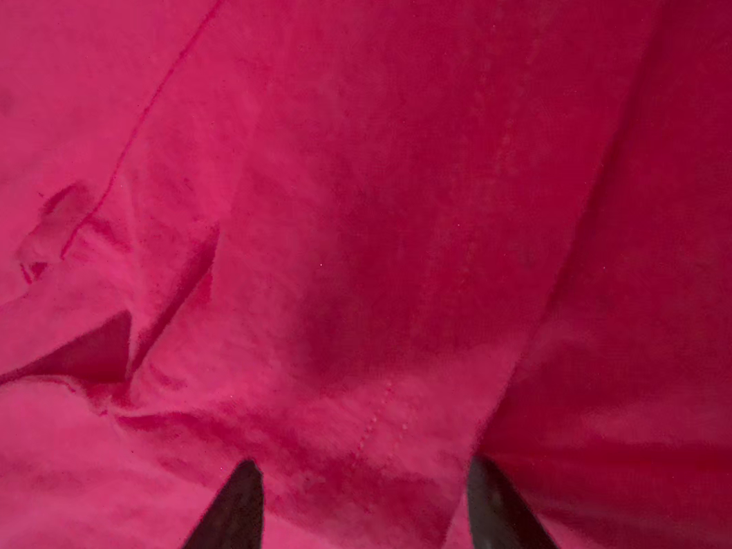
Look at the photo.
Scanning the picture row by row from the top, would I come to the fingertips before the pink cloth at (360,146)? no
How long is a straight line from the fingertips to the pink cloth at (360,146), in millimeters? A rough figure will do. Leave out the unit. 64
